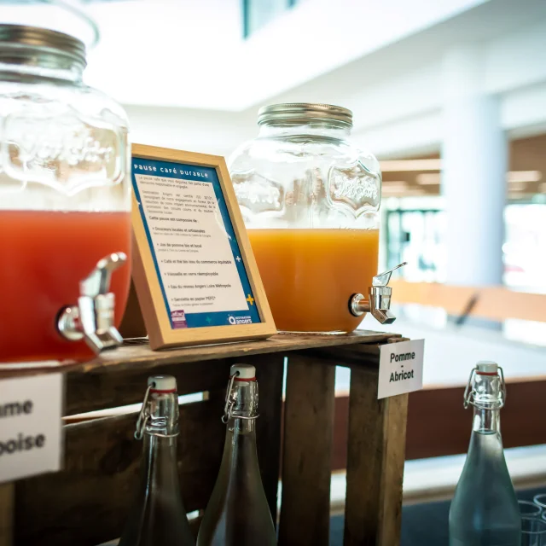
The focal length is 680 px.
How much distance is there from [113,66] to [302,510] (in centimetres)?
719

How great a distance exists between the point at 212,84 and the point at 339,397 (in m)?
6.44

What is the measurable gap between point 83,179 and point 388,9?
442 cm

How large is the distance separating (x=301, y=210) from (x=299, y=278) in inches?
3.6

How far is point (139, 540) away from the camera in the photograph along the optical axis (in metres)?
0.73

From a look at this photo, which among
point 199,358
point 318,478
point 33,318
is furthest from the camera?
point 318,478

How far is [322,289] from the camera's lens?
2.66 ft

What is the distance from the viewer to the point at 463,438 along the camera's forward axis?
1751mm

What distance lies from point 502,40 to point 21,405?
4.78 m

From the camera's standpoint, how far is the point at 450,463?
60.8 inches

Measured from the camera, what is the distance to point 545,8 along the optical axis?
3.96 m

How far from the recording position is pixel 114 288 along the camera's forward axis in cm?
60

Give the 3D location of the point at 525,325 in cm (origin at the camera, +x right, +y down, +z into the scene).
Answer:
(348, 72, 937)

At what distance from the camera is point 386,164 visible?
31.0ft

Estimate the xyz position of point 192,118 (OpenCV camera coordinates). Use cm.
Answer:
(-98, -189, 828)

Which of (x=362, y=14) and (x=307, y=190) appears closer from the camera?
(x=307, y=190)

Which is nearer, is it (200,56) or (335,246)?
(335,246)

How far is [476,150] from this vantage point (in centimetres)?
497

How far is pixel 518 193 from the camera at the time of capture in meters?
14.8

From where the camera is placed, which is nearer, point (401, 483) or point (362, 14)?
point (401, 483)

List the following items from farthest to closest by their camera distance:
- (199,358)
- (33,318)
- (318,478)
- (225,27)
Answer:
(225,27) → (318,478) → (199,358) → (33,318)

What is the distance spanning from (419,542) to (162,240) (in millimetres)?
661

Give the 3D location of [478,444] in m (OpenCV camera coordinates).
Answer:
(0.29, 0.24, 0.96)
